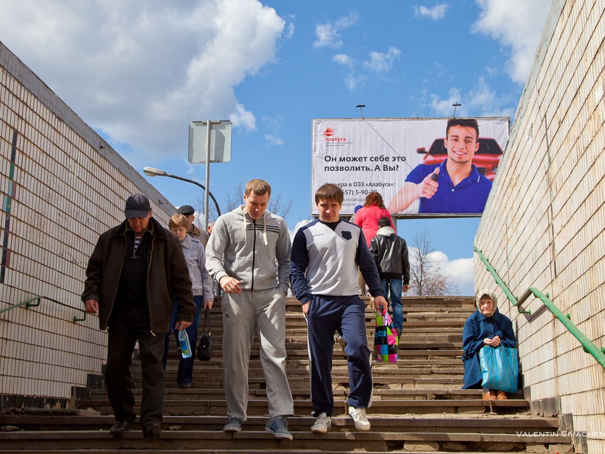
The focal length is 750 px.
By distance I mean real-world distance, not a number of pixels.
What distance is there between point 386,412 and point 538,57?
3260 mm

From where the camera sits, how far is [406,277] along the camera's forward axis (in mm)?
8687

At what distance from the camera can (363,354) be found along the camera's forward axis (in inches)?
203

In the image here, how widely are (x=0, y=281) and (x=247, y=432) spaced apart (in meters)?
2.50

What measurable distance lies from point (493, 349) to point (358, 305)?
7.11ft

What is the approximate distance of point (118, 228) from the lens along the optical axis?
547 centimetres

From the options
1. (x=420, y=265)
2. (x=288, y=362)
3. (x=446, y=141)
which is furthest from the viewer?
(x=420, y=265)

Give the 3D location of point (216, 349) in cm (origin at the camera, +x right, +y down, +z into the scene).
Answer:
(-102, 146, 889)

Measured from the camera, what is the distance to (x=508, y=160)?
811 centimetres

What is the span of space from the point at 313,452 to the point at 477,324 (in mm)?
2745

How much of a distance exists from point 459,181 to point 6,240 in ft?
46.8

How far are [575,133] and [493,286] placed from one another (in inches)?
189

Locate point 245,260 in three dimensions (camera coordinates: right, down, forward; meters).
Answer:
(-0.41, 0.24, 5.34)

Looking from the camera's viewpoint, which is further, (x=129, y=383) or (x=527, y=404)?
(x=527, y=404)

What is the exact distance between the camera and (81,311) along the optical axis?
7861 mm

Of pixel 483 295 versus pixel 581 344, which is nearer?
pixel 581 344

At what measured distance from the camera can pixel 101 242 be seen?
5476mm

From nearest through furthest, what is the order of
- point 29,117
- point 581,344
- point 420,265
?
1. point 581,344
2. point 29,117
3. point 420,265

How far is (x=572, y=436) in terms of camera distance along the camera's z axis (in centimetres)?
509

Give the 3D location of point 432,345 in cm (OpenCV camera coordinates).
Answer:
(149, 136, 856)

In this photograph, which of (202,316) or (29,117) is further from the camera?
(202,316)

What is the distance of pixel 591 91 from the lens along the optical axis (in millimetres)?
4569

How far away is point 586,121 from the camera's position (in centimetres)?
467
